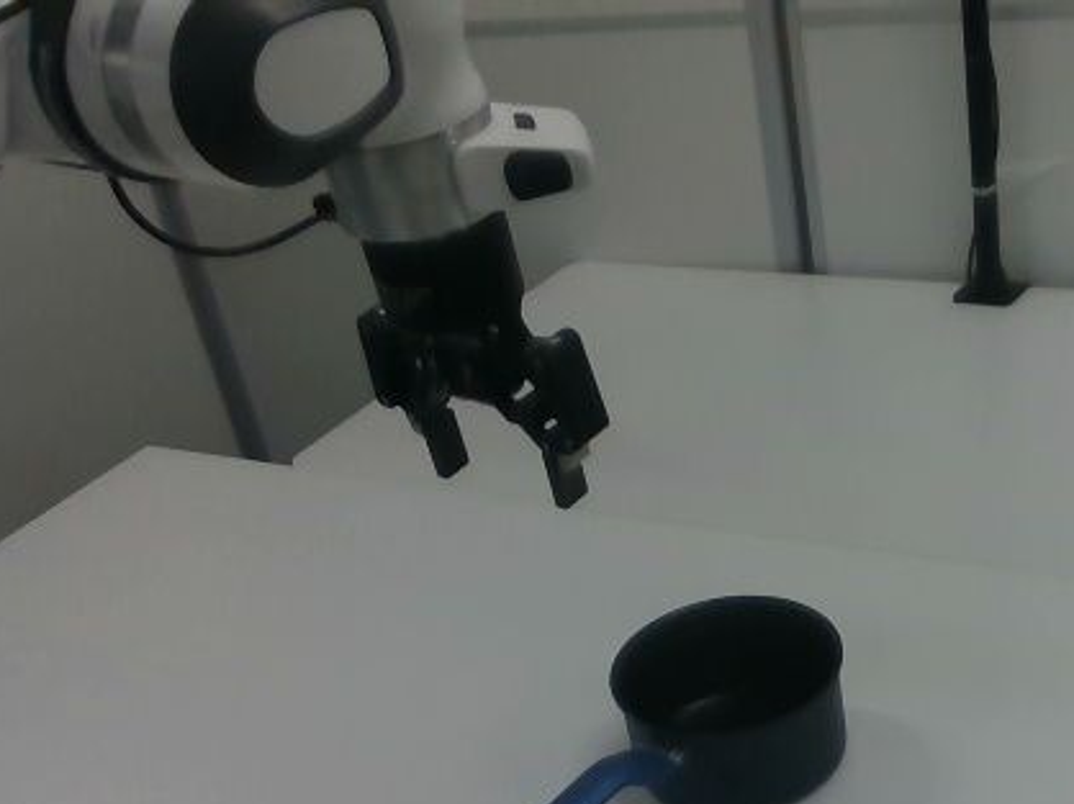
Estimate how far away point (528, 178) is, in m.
0.77
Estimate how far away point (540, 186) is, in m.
0.77
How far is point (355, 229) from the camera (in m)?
0.77
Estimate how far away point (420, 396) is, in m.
0.87
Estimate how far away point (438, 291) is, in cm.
78.5
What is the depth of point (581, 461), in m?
0.86
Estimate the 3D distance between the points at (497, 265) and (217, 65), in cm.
19.0
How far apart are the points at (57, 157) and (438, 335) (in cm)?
19.0
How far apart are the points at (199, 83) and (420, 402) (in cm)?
25.9
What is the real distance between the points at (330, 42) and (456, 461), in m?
0.30
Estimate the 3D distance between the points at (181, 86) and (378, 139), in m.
0.11
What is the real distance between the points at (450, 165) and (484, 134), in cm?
2.3
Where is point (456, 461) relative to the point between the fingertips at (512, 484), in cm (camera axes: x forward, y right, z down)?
2.0, -3.6, -1.5
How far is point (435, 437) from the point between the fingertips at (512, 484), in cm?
5.2
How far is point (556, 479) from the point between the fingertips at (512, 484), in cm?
5.4
